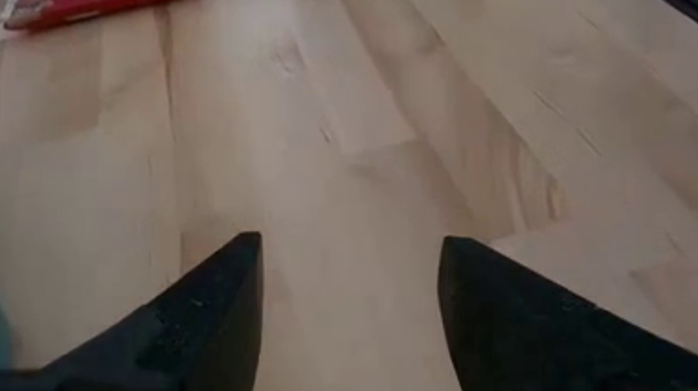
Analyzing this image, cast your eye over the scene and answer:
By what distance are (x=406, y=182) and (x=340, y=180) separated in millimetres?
35

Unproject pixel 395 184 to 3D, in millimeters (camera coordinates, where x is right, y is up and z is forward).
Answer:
(24, 6, 313)

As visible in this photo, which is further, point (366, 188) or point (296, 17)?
point (296, 17)

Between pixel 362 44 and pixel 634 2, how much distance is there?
0.611ft

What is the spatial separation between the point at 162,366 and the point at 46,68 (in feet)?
1.414

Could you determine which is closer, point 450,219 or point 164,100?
point 450,219

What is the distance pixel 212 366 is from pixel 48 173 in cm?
32.1

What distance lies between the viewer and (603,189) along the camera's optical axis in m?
0.298

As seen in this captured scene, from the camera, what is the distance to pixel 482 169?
314 millimetres

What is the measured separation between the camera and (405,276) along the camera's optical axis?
273 millimetres

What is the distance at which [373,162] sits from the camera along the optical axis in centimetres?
32.5

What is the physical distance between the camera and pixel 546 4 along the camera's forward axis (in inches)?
16.42

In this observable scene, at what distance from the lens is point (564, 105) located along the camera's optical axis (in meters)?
0.343

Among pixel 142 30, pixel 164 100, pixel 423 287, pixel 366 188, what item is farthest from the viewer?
pixel 142 30

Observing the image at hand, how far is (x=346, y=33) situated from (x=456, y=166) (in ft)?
0.494

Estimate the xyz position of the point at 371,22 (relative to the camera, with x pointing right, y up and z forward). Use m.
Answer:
(0.016, 0.124, 0.422)

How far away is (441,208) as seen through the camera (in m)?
0.298

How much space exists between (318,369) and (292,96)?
0.185 meters

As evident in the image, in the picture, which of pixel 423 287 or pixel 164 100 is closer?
pixel 423 287

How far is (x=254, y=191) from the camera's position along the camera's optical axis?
0.317 metres

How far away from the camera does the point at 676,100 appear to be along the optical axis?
13.30 inches

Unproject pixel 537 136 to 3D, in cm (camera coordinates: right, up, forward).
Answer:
(10.1, 3.2, 32.8)

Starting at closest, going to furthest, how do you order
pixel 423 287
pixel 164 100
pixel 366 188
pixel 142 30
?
pixel 423 287, pixel 366 188, pixel 164 100, pixel 142 30
